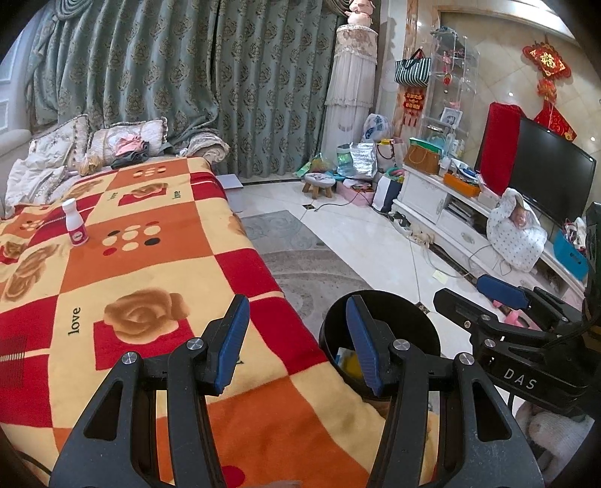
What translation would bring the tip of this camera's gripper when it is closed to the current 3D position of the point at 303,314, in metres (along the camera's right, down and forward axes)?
(0.023, 0.245, 0.789)

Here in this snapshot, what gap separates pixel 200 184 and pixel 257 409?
659mm

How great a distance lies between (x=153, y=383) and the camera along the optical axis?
62 mm

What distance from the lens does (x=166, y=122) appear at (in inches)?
51.69

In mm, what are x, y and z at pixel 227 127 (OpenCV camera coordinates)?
(-625, -1045, 1796)

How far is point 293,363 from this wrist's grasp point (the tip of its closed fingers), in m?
0.16

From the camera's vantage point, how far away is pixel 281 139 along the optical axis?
7.034 ft

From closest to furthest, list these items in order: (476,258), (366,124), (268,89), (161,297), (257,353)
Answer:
1. (257,353)
2. (161,297)
3. (476,258)
4. (268,89)
5. (366,124)

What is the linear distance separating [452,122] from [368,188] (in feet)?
3.19

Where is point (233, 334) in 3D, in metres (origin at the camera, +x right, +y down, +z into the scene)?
(-0.027, 0.038, 0.091)

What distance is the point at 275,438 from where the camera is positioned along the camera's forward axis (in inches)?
6.76

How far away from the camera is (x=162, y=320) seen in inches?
10.69

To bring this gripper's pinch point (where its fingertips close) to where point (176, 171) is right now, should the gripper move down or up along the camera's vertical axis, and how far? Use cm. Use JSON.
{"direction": "up", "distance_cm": 31.9}

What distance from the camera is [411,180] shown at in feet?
5.10

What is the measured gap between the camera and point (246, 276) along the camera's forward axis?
1.207 ft

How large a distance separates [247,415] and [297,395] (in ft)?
0.20

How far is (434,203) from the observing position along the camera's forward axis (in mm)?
1431

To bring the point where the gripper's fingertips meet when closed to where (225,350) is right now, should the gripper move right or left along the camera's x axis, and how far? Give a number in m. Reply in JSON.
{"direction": "left", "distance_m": 0.027}

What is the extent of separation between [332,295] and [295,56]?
2115 millimetres

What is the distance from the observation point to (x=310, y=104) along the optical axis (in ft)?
6.77

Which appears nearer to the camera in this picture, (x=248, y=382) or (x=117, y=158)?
(x=248, y=382)

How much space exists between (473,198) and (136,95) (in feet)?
8.15

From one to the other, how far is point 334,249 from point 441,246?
2.666 feet

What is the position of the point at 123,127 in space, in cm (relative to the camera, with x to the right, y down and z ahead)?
(-125.2, -84.8, 114.7)

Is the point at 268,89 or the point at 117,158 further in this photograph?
the point at 268,89

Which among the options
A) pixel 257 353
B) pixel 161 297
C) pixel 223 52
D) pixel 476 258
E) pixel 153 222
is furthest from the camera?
pixel 223 52

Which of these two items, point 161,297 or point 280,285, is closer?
point 161,297
